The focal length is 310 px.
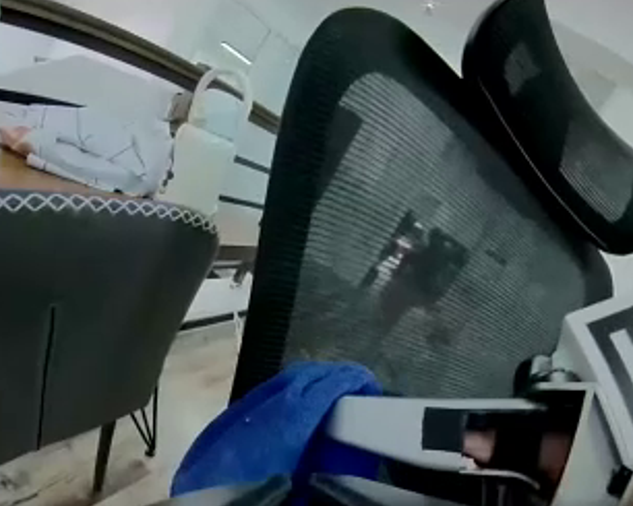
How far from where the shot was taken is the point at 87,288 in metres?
0.191

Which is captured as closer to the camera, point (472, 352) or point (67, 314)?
point (67, 314)

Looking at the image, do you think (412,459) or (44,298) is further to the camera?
(44,298)

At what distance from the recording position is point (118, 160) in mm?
418

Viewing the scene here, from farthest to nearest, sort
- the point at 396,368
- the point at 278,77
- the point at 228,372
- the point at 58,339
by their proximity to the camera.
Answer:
the point at 278,77, the point at 228,372, the point at 396,368, the point at 58,339

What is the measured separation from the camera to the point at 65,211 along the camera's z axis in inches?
5.81

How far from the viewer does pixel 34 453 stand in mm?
519

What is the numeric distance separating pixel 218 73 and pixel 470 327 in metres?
0.438

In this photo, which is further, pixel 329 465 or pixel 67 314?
pixel 67 314

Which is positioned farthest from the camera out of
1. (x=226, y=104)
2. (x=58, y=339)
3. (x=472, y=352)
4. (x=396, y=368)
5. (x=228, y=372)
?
(x=228, y=372)

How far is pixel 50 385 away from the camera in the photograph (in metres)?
0.218

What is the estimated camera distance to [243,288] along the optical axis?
5.985 feet

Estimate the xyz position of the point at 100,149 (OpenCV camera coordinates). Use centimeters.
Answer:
(-32.3, -17.3, 42.4)

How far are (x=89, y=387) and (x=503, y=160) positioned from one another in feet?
1.568

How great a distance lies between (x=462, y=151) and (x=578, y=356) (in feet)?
0.644

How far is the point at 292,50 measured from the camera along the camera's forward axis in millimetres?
4007

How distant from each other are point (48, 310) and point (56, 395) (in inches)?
5.52

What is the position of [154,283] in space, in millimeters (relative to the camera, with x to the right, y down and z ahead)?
(-137, 22, 245)

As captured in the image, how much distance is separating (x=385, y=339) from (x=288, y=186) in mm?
155

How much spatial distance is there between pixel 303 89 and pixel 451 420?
0.198 m

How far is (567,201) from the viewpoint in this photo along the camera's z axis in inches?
12.34

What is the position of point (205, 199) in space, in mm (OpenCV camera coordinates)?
(-151, -78, 426)

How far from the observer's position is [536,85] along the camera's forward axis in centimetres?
25.3
